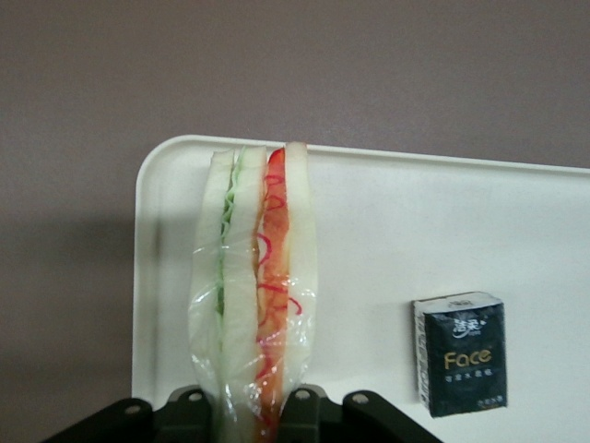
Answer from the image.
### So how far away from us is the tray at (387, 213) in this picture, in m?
0.246 m

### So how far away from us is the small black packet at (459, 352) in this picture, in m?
0.232 m

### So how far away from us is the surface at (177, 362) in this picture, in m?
0.239 m

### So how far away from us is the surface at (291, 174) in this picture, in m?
0.145 m

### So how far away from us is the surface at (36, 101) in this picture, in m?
0.220 m

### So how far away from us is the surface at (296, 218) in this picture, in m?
0.136 m

